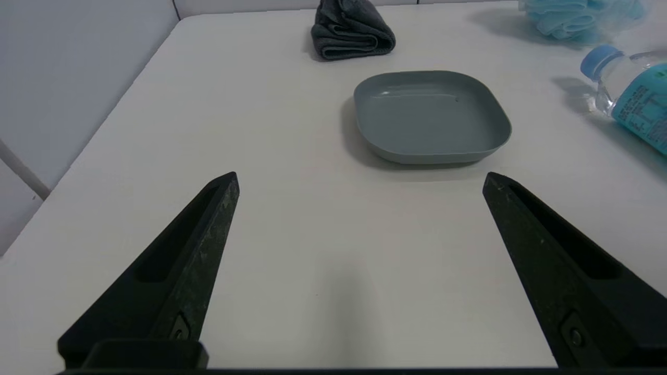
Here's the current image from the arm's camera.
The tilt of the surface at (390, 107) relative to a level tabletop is 2°.
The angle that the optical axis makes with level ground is 46°.
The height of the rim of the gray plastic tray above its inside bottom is 1.8 cm.
